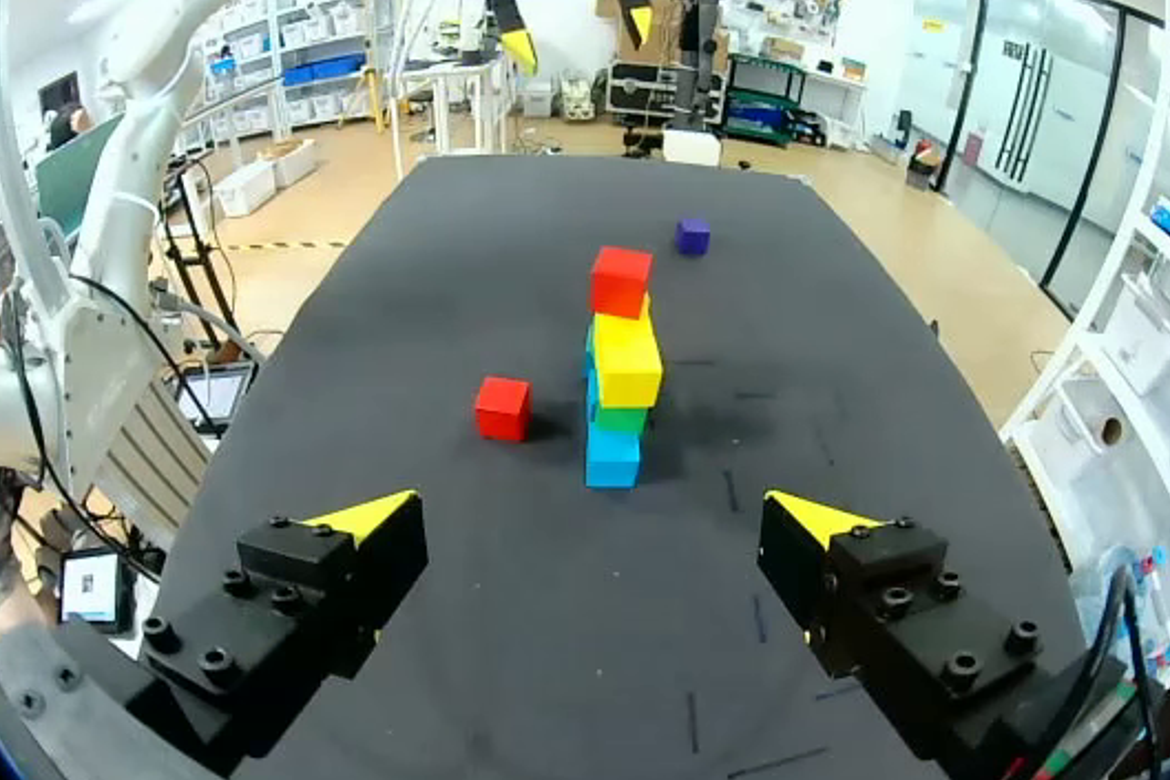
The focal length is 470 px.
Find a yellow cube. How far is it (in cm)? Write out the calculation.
Location: (627, 350)
Opposite edges: (628, 319), (628, 407)
Apparent size = 407 - 319 = 88 px
Actual size ≈ 5.1 cm
Depth = focal length · actual size / apparent size = 470 · 5.1 / 88 = 27.2 cm
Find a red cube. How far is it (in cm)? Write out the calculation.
Location: (622, 268)
Opposite edges: (614, 315), (624, 250)
Apparent size = √((624 - 614)² + (315 - 250)²) = 66 px
Actual size ≈ 3.9 cm
Depth = focal length · actual size / apparent size = 470 · 3.9 / 66 = 27.8 cm
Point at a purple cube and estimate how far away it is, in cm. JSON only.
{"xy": [691, 239], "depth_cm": 50.9}
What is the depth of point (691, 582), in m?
0.238
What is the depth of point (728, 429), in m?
0.329
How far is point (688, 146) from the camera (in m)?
2.519
